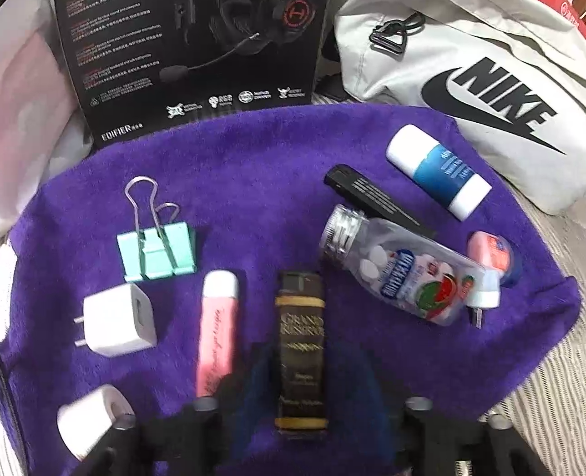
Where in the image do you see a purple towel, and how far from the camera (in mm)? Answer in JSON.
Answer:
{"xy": [271, 160], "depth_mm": 186}

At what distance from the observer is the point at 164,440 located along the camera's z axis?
58 mm

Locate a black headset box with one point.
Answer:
(194, 42)

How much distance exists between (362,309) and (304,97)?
0.672 ft

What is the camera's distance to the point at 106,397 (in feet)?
0.27

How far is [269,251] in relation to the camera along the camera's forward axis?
14.9 cm

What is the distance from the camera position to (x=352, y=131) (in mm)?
196

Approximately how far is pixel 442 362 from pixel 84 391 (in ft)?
0.61

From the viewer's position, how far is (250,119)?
0.17 m

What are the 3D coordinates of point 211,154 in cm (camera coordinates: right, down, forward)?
(-5.3, -5.6, 17.4)

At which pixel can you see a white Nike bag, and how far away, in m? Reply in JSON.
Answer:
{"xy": [498, 82], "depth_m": 0.158}

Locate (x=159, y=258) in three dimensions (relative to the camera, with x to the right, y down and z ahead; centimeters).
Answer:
(-6.8, 0.9, 13.2)

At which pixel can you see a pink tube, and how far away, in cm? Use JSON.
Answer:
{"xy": [217, 328], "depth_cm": 11.3}

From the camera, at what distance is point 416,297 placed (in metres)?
0.12

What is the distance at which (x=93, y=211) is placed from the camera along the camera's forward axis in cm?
14.9

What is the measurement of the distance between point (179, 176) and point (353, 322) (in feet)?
0.46

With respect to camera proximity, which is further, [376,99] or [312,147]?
[376,99]

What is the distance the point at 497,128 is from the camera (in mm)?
181

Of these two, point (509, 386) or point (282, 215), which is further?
point (282, 215)

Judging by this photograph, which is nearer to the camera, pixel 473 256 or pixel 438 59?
pixel 473 256

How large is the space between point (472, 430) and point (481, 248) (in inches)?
4.79
